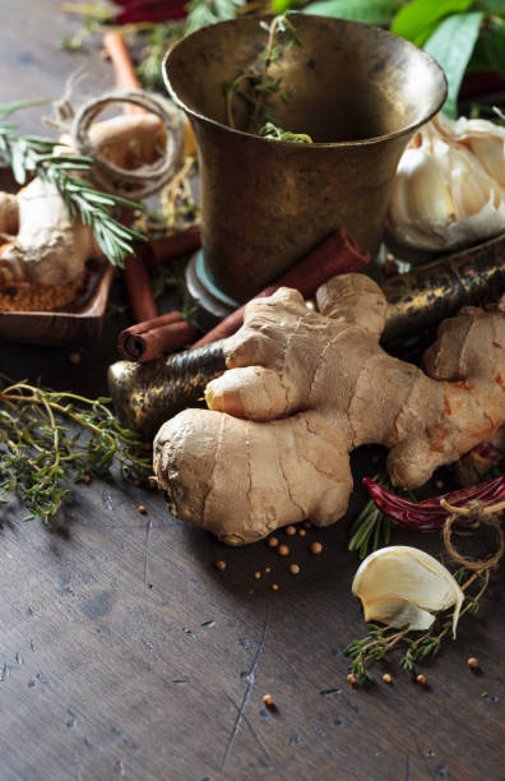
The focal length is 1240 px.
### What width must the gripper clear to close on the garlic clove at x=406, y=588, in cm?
~2.3 cm

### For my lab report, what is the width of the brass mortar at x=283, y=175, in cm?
~10.8 cm

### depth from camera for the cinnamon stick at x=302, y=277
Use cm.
~40.7 cm

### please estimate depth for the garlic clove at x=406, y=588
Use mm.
~358 mm

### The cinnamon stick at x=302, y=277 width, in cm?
~1.2 cm

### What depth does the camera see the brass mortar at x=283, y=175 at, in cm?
~38.9 cm

